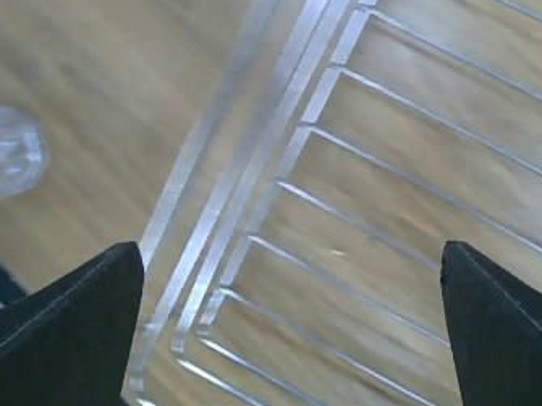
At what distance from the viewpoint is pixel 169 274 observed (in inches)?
13.70

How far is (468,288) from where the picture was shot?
12.5 cm

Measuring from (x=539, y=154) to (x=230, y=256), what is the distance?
16.5 centimetres

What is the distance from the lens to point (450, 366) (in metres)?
0.32

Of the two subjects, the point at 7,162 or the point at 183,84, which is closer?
the point at 183,84

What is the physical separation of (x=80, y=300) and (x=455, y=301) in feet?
0.25

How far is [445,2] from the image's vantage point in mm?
299

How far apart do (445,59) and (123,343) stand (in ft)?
0.73

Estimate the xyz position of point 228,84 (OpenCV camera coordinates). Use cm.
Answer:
(-2.1, -6.1, 32.7)

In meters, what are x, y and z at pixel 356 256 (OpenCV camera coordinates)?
(0.044, 0.027, 0.324)

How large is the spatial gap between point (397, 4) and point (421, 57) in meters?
0.03

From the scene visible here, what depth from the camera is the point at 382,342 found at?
32.7cm

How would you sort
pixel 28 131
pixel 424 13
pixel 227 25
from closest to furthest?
pixel 424 13, pixel 227 25, pixel 28 131

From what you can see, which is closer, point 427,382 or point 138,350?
point 427,382

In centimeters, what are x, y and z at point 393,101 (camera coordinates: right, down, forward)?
(6.1, -5.1, 31.0)

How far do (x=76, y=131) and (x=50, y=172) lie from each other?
0.090ft

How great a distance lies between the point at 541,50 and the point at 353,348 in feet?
0.58

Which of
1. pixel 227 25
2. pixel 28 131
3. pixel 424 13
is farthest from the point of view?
pixel 28 131

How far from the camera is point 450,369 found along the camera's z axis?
32.2cm

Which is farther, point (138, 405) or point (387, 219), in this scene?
point (138, 405)

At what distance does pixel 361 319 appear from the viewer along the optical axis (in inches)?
12.92

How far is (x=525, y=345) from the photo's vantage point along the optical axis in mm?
91

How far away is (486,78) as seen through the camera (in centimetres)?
29.9
